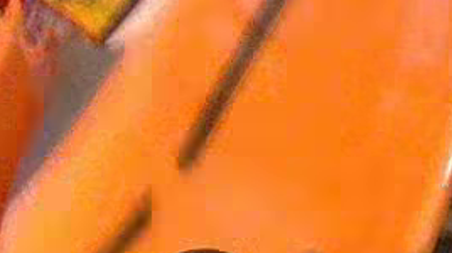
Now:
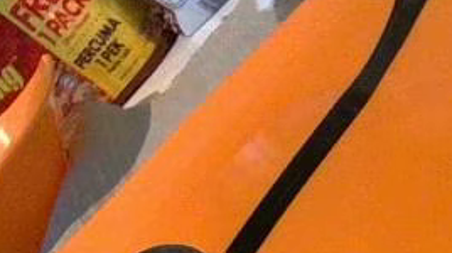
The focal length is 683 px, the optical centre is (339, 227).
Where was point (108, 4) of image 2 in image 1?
out of view
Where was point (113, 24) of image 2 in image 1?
out of view
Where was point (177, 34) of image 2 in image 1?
out of view
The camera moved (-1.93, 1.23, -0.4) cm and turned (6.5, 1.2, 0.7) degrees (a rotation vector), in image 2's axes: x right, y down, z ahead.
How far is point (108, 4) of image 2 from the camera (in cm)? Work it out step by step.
In image 1: out of view, so can't triangulate
Depth: about 43.9 cm
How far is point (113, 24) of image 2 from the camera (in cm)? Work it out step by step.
In image 1: out of view, so can't triangulate
Depth: about 44.2 cm
